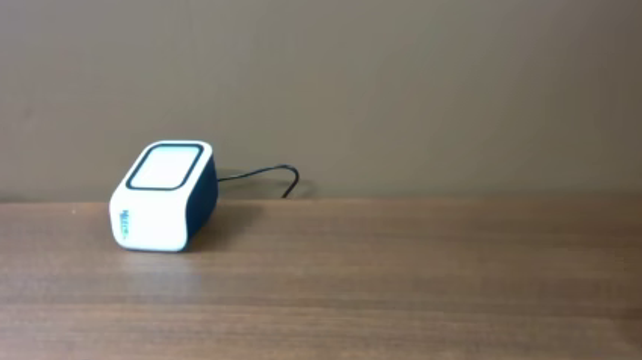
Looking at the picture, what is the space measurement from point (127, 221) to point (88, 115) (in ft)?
0.67

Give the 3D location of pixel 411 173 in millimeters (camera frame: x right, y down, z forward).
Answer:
(118, -8, 636)

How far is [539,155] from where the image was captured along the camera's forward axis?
0.61 metres

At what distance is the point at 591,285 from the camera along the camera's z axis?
0.43 metres

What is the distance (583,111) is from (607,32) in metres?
0.09

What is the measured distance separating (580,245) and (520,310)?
143 millimetres

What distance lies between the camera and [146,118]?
65.0cm

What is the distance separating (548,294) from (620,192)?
27.6 centimetres

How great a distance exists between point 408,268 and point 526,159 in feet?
0.81

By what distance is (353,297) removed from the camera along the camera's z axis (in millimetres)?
439

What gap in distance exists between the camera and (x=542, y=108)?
588 millimetres

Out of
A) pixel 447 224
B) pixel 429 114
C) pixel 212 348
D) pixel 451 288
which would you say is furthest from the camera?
pixel 429 114

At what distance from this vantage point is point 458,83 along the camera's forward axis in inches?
23.20

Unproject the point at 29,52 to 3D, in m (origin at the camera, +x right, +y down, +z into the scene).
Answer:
(-0.363, -0.159, 0.635)

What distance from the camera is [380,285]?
0.45 meters

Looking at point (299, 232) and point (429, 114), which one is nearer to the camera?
point (299, 232)

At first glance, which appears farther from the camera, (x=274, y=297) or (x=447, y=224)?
(x=447, y=224)

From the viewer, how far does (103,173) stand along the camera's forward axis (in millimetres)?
685

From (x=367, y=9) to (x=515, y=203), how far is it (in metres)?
0.29

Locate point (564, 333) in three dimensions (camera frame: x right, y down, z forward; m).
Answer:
(0.193, 0.122, 0.374)

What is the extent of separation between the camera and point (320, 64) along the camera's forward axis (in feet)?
1.97

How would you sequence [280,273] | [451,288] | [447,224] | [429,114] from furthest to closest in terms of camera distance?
[429,114] > [447,224] > [280,273] > [451,288]

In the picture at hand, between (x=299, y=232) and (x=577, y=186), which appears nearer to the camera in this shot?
(x=299, y=232)
